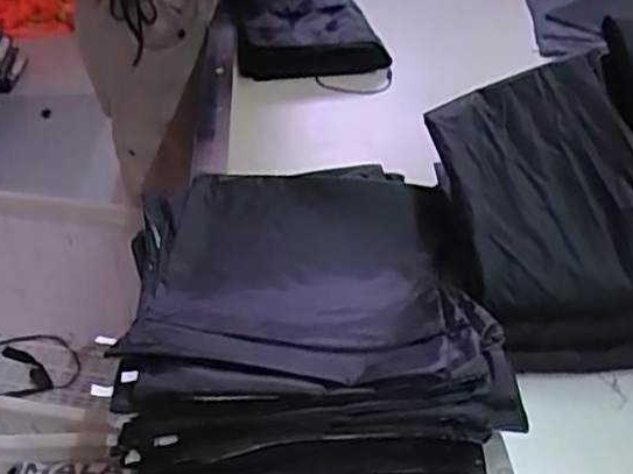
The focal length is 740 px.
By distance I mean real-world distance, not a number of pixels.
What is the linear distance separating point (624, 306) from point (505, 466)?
181 mm

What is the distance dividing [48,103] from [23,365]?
3.406 ft

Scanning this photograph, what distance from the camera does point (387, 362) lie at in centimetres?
59.9

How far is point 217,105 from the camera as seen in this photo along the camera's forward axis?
3.615ft

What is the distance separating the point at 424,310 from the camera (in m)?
0.668

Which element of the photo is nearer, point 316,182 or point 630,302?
point 630,302

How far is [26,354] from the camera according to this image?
67.51 inches

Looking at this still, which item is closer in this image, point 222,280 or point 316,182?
point 222,280

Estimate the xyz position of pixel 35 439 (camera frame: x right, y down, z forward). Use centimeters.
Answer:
(-42.7, 30.9, 110.5)

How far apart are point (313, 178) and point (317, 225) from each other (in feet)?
0.246

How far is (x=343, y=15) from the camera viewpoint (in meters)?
1.282

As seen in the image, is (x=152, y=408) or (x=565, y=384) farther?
(x=565, y=384)

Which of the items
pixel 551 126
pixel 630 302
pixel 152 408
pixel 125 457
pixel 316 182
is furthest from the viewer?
pixel 316 182

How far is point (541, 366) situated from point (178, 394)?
33.7 cm

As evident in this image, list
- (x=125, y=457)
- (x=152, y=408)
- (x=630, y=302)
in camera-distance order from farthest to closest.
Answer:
(x=630, y=302)
(x=125, y=457)
(x=152, y=408)

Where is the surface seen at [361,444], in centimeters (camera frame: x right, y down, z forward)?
(3.5, 15.8, 56.4)

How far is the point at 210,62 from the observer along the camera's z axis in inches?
50.64

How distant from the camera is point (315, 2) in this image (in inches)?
53.35

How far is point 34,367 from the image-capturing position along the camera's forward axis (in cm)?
168.9

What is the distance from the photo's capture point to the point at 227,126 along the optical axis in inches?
45.62

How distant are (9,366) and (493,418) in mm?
1412

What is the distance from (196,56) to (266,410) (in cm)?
90.1

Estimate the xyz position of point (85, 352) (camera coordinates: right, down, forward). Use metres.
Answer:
(-0.521, 0.260, 1.649)
